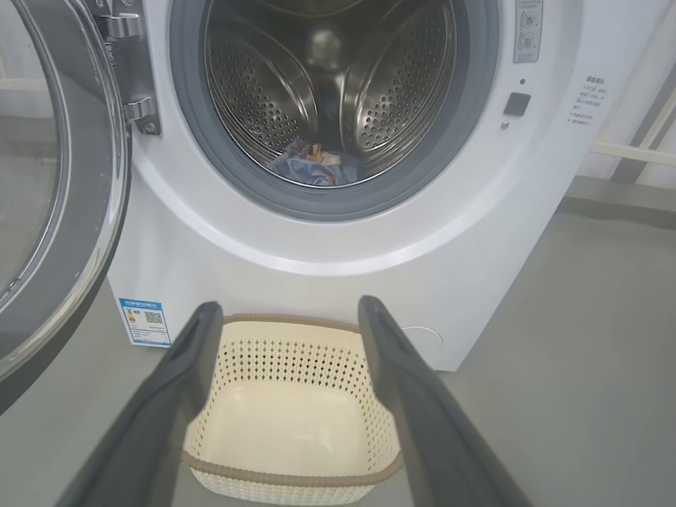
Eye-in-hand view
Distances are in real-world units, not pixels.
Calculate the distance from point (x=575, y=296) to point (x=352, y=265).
676 millimetres
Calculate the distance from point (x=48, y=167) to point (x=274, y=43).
467 millimetres
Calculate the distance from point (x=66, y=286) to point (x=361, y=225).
323 millimetres
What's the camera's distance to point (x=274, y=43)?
577 millimetres
